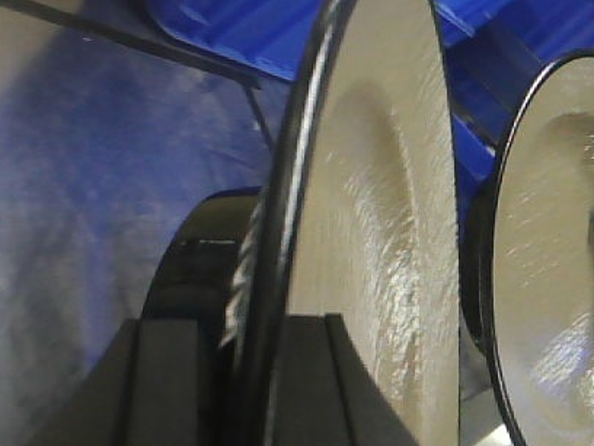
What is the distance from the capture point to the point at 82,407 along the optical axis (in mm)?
84

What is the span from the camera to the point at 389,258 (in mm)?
227

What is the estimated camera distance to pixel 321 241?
182 mm

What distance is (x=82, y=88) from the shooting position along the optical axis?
1.601 feet

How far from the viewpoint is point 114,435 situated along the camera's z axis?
0.261 ft

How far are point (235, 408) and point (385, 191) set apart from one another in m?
0.134

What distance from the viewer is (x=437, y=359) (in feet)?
0.862

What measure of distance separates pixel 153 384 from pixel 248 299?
1.6 centimetres

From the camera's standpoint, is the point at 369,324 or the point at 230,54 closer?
the point at 369,324

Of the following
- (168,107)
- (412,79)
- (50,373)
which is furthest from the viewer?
(168,107)

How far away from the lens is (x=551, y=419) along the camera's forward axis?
0.384 m

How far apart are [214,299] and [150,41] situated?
504mm

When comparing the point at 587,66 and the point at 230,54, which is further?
the point at 230,54

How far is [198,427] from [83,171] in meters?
0.391

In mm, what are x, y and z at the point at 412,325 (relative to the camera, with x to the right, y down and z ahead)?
(38, 34, 248)

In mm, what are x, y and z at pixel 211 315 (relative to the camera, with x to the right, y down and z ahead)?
(-14, 15, 119)

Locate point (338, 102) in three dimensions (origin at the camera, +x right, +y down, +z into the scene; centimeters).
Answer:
(1.0, -3.0, 17.8)

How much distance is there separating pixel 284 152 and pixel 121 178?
396 millimetres

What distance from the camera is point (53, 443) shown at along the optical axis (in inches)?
3.05

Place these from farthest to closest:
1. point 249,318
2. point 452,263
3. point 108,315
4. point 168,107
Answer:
point 168,107 → point 108,315 → point 452,263 → point 249,318

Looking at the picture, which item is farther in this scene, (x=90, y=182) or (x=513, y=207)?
(x=90, y=182)

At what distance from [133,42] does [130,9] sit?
3.7cm

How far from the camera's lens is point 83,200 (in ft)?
1.435
